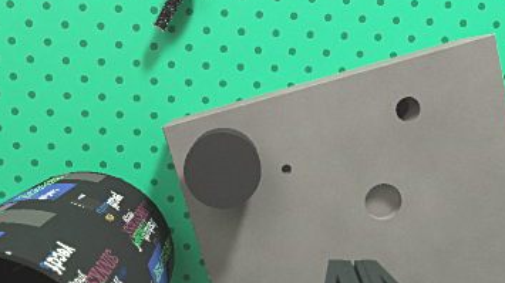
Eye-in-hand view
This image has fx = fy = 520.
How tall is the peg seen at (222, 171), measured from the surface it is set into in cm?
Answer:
2
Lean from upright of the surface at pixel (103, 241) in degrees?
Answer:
0
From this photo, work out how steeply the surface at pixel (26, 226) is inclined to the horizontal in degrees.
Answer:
90
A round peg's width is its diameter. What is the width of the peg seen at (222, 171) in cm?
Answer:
3
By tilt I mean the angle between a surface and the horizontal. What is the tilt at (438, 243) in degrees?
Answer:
0
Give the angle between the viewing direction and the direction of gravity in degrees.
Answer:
7
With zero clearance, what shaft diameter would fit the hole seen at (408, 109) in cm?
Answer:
1
